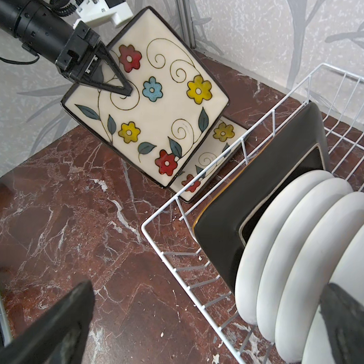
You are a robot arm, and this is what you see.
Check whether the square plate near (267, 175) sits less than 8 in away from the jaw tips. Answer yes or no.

Yes.

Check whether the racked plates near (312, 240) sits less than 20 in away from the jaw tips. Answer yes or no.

Yes.

